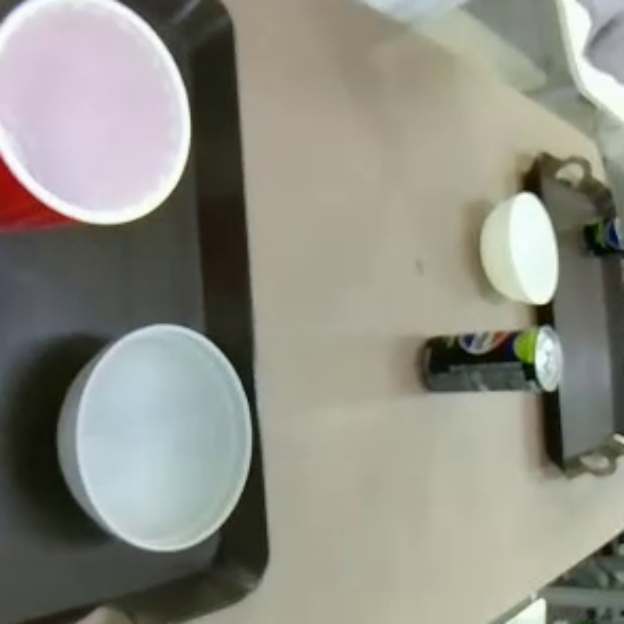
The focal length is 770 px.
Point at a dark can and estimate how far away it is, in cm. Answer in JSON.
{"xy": [523, 358], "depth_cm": 60.0}
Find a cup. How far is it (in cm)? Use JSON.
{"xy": [70, 123], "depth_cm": 35.0}
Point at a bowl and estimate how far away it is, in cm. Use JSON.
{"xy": [155, 419], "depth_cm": 42.6}
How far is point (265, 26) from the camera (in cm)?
55.1
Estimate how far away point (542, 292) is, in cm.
79.9
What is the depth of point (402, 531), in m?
0.667
